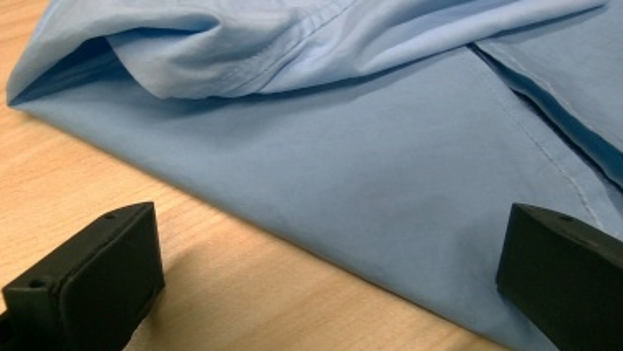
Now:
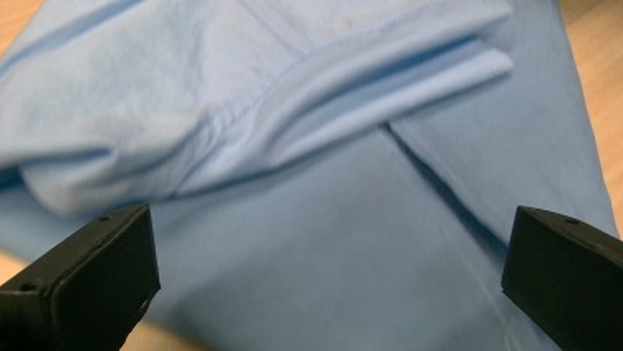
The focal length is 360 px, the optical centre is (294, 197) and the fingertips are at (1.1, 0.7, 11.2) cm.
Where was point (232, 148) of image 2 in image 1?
[321, 50]
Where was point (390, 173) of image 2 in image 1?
[480, 90]
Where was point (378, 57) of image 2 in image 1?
out of view
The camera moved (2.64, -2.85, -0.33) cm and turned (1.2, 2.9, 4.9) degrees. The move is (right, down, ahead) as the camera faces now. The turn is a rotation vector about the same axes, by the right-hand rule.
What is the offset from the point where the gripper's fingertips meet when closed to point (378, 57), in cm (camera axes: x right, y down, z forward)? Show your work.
Match in image 1: out of view, so can't triangulate
Estimated depth ≈ 15.5 cm
Right of the camera = (x − centre x) × depth ÷ focal length = (378 − 294) × 15.5 ÷ 360 = 3.6 cm
Down from the camera = (y − centre y) × depth ÷ focal length = (57 − 197) × 15.5 ÷ 360 = -6.0 cm
Offset = (right, down, depth) − fingertips = (3.6, -6.0, 15.5) − (1.1, 0.7, 11.2) = (2.5, -6.7, 4.3) cm
Would the fingertips close on that exact spot? no
